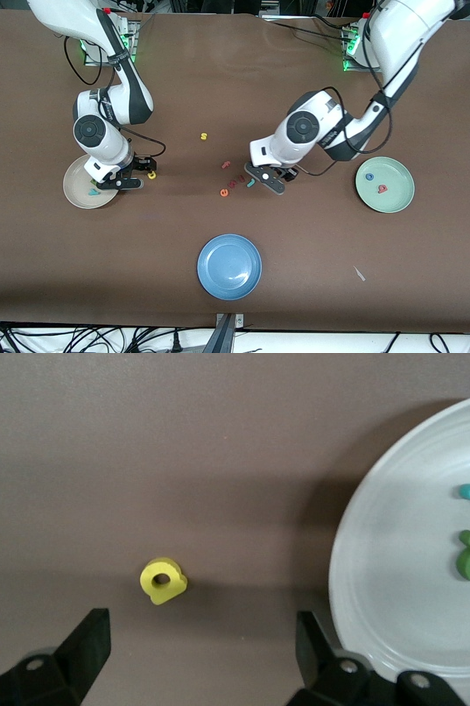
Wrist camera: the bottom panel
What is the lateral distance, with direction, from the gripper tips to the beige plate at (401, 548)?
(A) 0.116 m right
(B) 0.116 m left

(A)

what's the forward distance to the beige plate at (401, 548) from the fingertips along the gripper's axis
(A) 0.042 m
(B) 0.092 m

(A)

